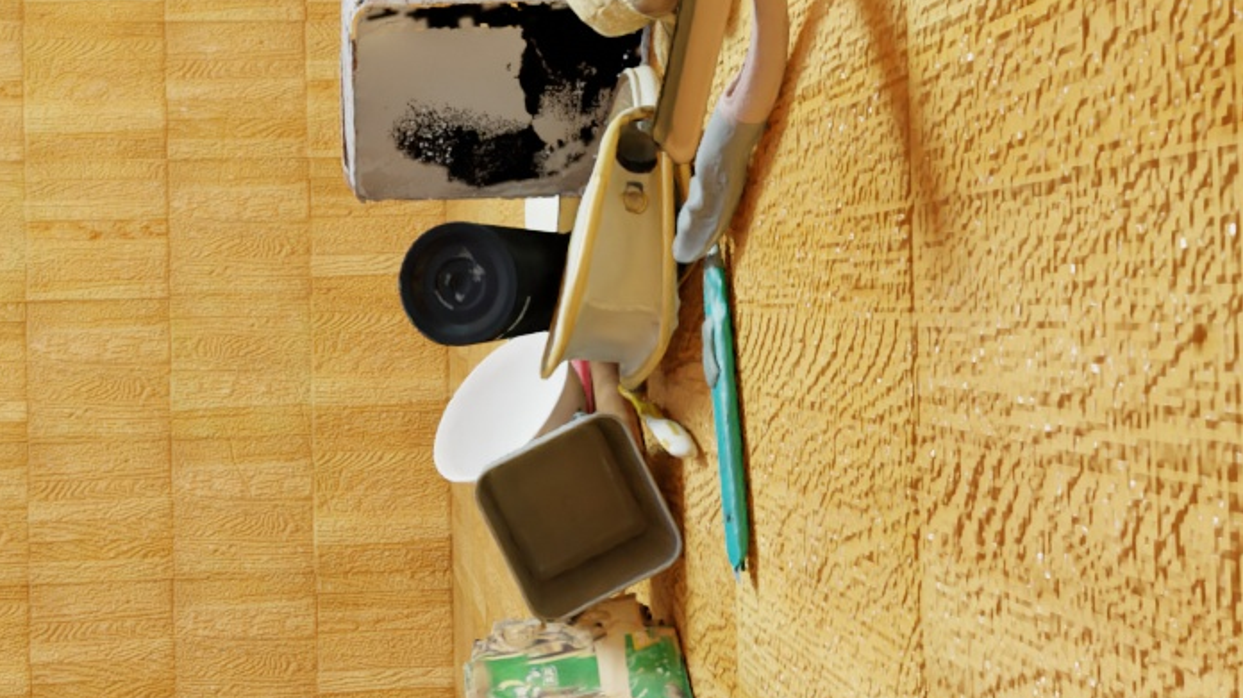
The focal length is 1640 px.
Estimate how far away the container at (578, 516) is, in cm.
91.6
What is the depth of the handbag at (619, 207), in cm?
87.0
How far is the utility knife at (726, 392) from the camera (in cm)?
73.7
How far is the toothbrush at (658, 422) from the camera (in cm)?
90.1
